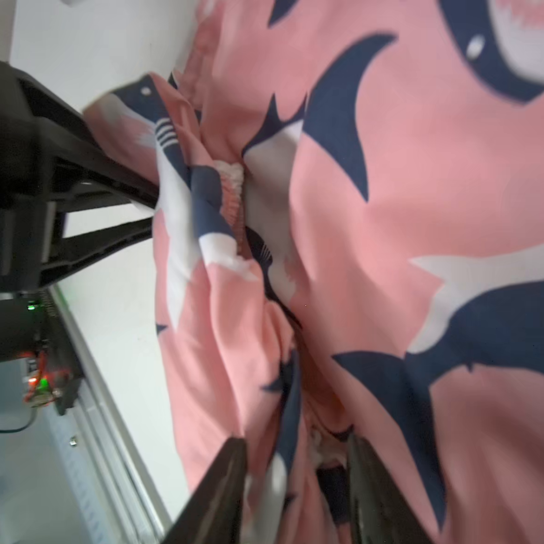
Distance from the fingertips to the garment at x=443, y=225: 8cm.
